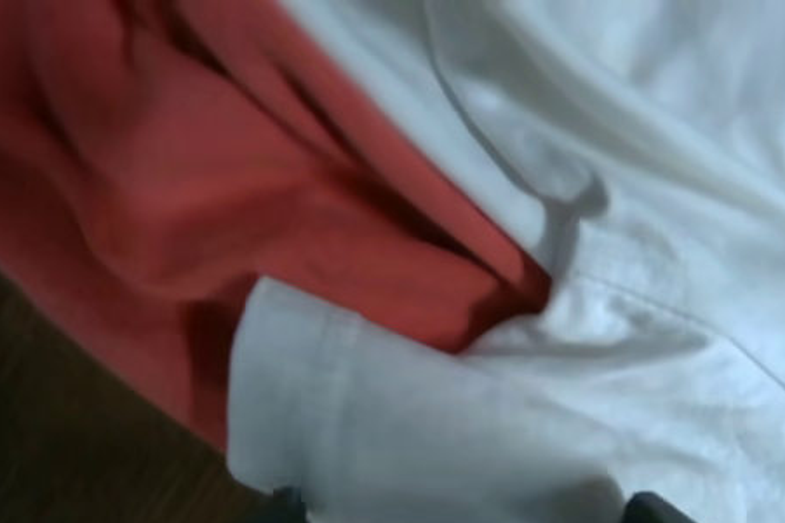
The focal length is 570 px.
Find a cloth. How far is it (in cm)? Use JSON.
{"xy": [157, 157], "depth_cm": 10.3}
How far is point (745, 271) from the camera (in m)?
0.117
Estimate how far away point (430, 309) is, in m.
0.115
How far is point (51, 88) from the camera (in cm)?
10.2
